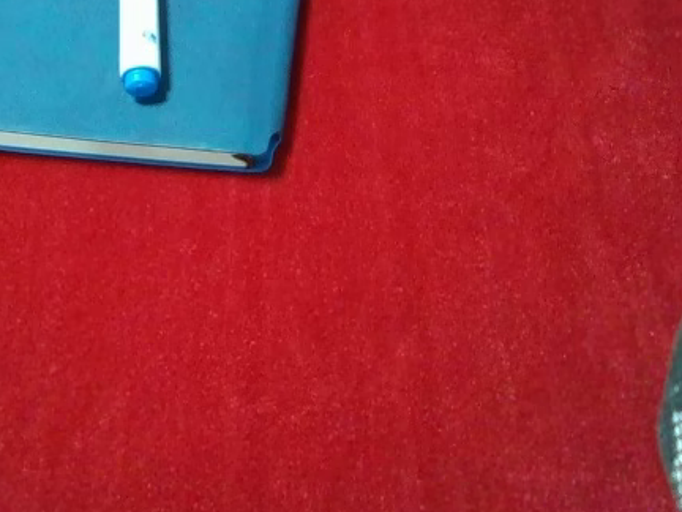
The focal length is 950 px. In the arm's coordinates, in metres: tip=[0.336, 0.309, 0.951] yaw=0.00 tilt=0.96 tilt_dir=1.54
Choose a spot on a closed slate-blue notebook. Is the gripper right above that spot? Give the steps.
Closed slate-blue notebook: pixel (44, 29)
Where the gripper would land: below the picture
Error right in the picture ≈ -0.070 m
Error up in the picture ≈ 0.221 m
Picture right, in the arm's axes = (cos(yaw), sin(yaw)) = (cos(0.00), sin(0.00)) = (1.000, 0.000)
Picture up, in the arm's axes = (-sin(yaw), cos(yaw)) = (0.000, 1.000)
Move = error right * picture right + error up * picture up = -0.070 * (1.000, 0.000) + 0.221 * (0.000, 1.000) = (-0.070, 0.221) m
Target = tip + move = (0.336, 0.309) + (-0.070, 0.221) = (0.266, 0.530) m
Distance to move = sqrt((-0.070)^2 + 0.221^2) = 0.232 m
Lined up (within 0.02 m)? 0.232 >= 0.02, so no
